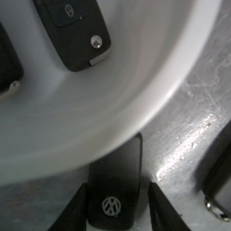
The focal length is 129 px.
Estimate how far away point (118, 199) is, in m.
0.08
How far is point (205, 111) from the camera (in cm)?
9.3
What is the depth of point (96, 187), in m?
0.08
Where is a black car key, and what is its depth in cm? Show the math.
Position in the image: (115, 175)
Opposite edges: (88, 178), (140, 183)
Apparent size = √((140 - 88)² + (183 - 178)²) = 52 px
Actual size ≈ 3.2 cm
Depth = focal length × actual size / apparent size = 129 × 3.2 / 52 = 7.9 cm
